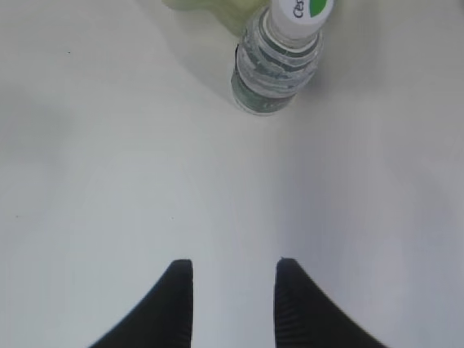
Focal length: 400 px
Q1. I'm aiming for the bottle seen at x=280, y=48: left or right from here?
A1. right

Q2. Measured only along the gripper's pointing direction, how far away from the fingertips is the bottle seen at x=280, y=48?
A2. 0.166 meters

